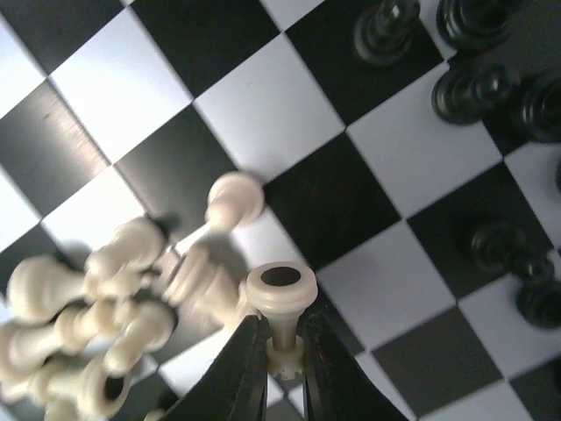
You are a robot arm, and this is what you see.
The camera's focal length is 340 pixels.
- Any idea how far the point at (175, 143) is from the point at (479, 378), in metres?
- 0.121 metres
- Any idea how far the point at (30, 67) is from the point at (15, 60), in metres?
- 0.005 metres
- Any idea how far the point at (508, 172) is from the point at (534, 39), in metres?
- 0.035 metres
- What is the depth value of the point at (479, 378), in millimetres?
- 109 millimetres
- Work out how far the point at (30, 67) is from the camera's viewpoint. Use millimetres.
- 101 millimetres
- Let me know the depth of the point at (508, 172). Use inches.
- 3.8 inches
